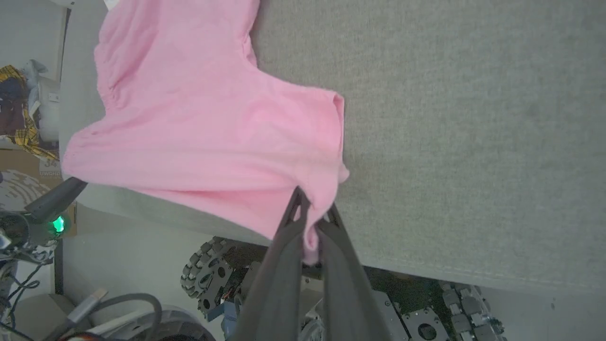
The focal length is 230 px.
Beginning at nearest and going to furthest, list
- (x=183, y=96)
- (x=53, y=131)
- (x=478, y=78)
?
(x=478, y=78) → (x=183, y=96) → (x=53, y=131)

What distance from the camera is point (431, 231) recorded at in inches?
5.84

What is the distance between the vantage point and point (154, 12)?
0.269m

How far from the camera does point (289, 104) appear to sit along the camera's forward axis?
0.600 ft

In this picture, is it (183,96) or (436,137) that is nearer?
(436,137)

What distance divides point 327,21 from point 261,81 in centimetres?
6.9

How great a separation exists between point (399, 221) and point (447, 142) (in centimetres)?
5.9

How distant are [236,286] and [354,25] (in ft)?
1.864

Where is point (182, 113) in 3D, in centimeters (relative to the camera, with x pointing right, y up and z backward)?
(-12.2, 5.6, -23.5)

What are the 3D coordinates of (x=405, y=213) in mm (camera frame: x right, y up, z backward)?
(69, -29, -155)

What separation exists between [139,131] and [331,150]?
219 mm

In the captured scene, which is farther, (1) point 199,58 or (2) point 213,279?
(2) point 213,279

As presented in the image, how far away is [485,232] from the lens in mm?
135

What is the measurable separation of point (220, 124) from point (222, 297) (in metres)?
0.497

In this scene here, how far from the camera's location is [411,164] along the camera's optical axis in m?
0.152

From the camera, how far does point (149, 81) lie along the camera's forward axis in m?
0.267

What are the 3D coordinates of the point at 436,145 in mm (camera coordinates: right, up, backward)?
(83, 15, -144)

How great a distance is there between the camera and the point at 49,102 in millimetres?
1079

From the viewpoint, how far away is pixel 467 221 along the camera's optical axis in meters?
0.139

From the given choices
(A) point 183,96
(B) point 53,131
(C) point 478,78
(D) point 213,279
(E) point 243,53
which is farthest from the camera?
(B) point 53,131

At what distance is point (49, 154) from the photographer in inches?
44.99

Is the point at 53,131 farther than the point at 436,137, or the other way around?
the point at 53,131

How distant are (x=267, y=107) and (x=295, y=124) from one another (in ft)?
0.099
